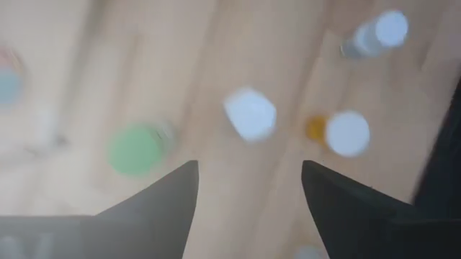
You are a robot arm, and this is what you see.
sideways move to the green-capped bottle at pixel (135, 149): 9.4 cm left
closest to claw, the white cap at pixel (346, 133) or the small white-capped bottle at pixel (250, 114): the small white-capped bottle
